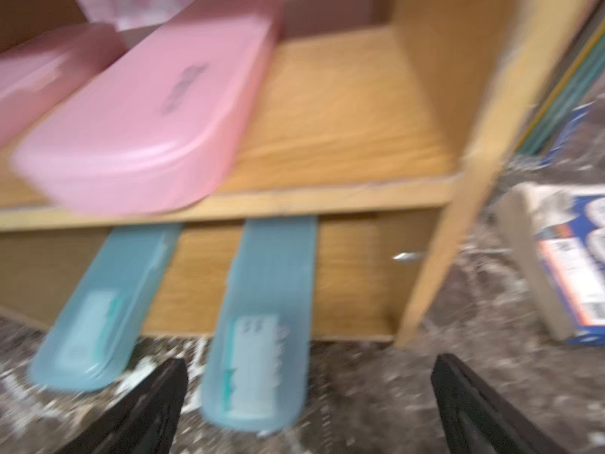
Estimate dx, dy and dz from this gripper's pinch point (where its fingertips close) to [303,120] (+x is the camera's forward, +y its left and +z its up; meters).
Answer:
(0.018, 0.001, 0.095)

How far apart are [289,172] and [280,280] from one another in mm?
144

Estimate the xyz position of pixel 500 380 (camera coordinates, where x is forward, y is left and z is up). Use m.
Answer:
(0.187, -0.147, -0.106)

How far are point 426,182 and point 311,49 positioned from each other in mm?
125

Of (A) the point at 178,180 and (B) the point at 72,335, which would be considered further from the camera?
(B) the point at 72,335

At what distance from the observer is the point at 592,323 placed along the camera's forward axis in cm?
17.9

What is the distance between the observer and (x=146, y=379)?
0.081m

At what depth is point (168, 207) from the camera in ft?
0.296

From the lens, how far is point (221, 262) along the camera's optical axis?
26.7 cm

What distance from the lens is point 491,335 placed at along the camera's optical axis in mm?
206

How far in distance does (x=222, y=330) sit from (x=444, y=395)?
164mm

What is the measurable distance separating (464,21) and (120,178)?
11.3cm

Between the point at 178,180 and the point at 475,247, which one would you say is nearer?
the point at 178,180

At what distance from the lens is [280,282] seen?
222 millimetres

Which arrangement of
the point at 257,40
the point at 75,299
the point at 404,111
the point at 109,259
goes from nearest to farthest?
the point at 404,111
the point at 257,40
the point at 75,299
the point at 109,259

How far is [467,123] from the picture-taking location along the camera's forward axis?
73 mm

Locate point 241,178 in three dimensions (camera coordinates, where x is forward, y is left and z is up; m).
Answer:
(0.096, 0.023, 0.017)

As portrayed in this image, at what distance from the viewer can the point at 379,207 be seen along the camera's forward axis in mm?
90

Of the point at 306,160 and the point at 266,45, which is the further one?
the point at 266,45

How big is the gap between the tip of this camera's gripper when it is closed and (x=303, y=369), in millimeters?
94

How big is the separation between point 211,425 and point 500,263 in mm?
286

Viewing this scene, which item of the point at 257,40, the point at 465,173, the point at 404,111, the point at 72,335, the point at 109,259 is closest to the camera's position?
the point at 465,173

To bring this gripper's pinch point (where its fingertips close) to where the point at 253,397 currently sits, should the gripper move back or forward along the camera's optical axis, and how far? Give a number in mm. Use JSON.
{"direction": "forward", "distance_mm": 76}

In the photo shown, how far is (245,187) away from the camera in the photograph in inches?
3.64

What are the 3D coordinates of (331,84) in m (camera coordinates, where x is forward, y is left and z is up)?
(0.129, -0.015, 0.067)

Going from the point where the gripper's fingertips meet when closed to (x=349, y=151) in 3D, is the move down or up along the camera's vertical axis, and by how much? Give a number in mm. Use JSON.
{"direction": "up", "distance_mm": 77}

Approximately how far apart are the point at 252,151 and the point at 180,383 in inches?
3.40
